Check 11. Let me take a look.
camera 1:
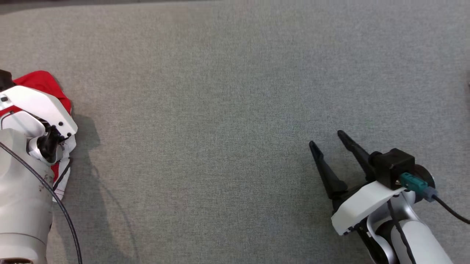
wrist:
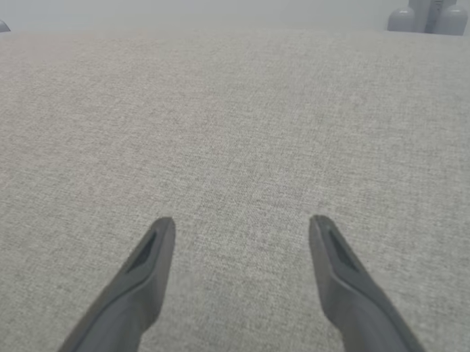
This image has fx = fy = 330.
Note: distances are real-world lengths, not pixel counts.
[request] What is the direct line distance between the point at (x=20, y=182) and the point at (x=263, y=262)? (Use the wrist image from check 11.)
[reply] Somewhere around 147 millimeters.
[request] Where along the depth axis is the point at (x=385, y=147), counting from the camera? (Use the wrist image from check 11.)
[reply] 159 millimeters, roughly.
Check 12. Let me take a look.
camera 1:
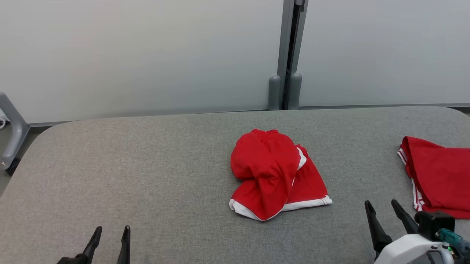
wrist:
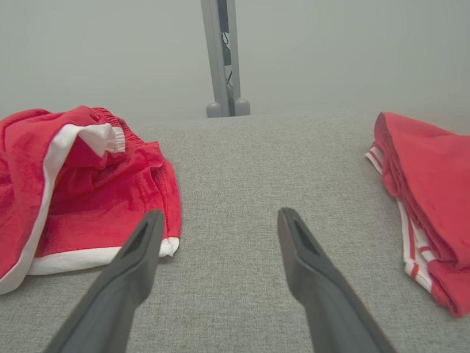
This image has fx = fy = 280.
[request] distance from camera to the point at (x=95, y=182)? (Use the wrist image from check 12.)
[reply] Estimated at 246 millimeters.
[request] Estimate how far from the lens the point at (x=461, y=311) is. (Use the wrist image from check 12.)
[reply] I'd say 161 millimeters.
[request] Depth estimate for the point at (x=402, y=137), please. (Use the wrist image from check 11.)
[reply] I'd say 163 millimeters.
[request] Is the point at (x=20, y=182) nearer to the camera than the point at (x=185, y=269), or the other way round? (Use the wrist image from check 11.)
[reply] The point at (x=185, y=269) is closest.
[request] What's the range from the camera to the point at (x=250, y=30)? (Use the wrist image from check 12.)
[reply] 653 millimeters from the camera.
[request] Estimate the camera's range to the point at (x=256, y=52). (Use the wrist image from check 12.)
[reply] The camera is 681 millimeters from the point at (x=256, y=52).
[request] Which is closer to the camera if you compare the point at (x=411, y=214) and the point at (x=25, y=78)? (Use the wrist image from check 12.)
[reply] The point at (x=411, y=214) is closer.
